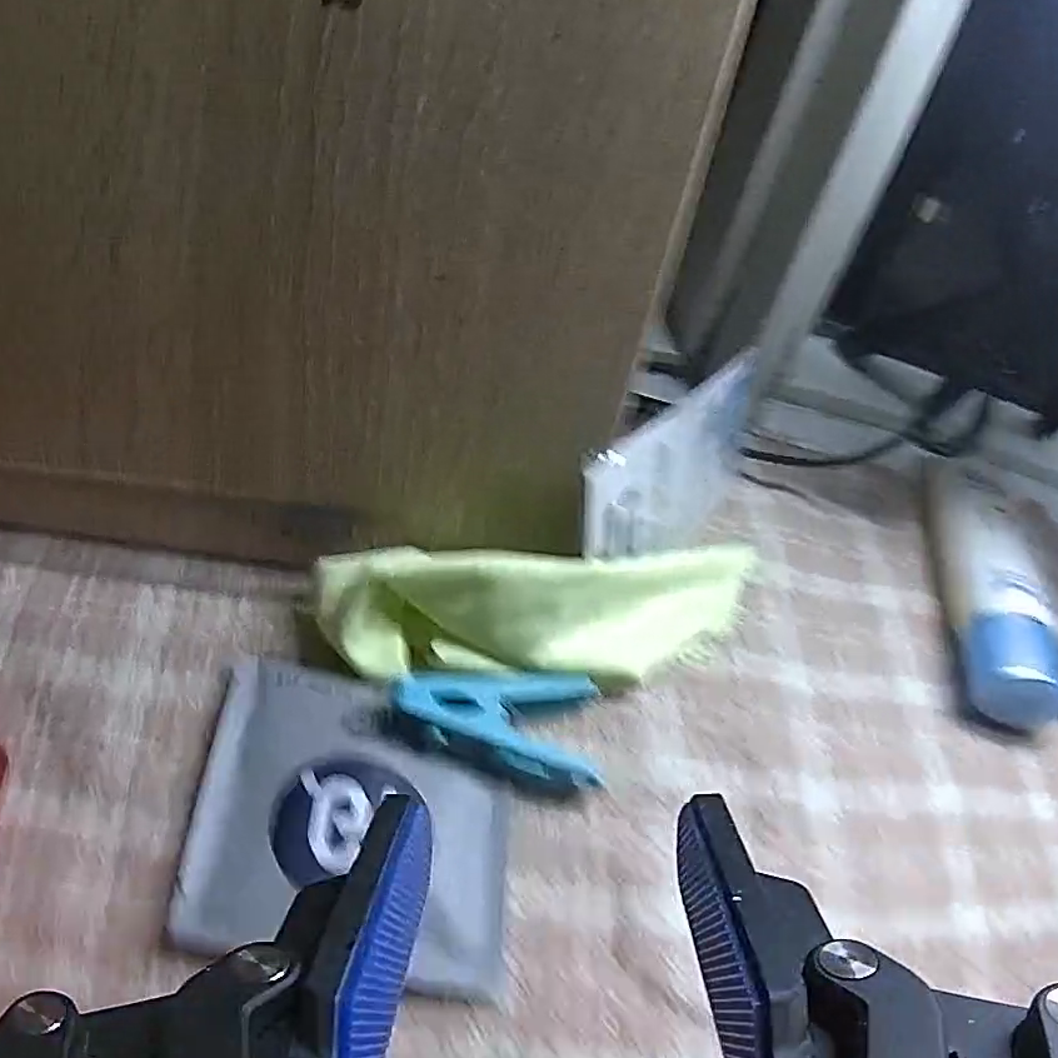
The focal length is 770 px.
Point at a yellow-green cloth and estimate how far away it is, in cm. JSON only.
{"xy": [395, 614], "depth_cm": 21.8}
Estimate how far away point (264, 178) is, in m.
0.15
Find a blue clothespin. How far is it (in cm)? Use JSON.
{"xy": [465, 715], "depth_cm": 20.2}
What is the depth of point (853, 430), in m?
0.35
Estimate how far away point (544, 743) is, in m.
0.20
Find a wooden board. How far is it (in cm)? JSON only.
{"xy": [229, 129], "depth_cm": 13.7}
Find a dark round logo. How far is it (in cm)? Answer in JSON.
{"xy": [327, 806], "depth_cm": 18.3}
